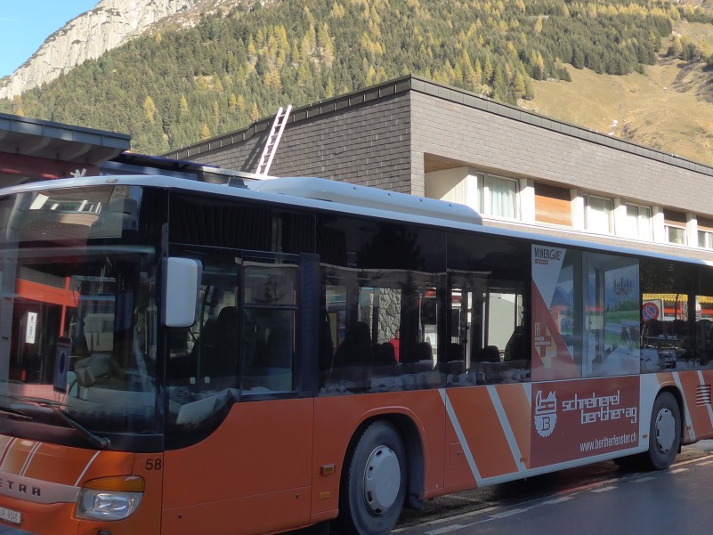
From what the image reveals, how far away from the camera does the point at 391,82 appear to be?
19.4 m

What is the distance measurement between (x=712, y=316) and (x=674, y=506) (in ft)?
14.2

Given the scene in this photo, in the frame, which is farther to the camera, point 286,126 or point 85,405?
point 286,126

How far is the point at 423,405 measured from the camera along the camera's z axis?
306 inches

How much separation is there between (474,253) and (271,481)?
3.26 metres

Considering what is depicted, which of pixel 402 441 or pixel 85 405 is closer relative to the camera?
pixel 85 405

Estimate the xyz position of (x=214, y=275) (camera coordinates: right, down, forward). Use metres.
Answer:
(-0.97, 0.06, 6.10)

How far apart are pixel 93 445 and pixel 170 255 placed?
4.22ft

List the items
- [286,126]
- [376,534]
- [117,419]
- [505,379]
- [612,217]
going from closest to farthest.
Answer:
1. [117,419]
2. [376,534]
3. [505,379]
4. [286,126]
5. [612,217]

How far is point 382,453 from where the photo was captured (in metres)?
7.48

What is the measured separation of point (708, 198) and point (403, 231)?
2544 centimetres

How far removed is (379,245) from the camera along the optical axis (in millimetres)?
7507

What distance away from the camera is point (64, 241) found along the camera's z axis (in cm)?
598

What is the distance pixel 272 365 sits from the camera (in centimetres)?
648

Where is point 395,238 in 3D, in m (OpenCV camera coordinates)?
(0.34, -0.25, 7.69)

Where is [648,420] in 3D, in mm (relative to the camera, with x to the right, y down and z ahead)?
(3694, 1936, 11085)

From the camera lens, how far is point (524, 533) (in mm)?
7714

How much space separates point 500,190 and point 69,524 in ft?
59.2

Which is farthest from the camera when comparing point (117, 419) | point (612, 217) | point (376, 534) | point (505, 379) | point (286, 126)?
point (612, 217)

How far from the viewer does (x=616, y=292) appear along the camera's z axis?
10.6 metres

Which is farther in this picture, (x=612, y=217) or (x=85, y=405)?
(x=612, y=217)

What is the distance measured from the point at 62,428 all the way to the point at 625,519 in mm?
5251

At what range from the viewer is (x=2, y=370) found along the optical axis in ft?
20.8
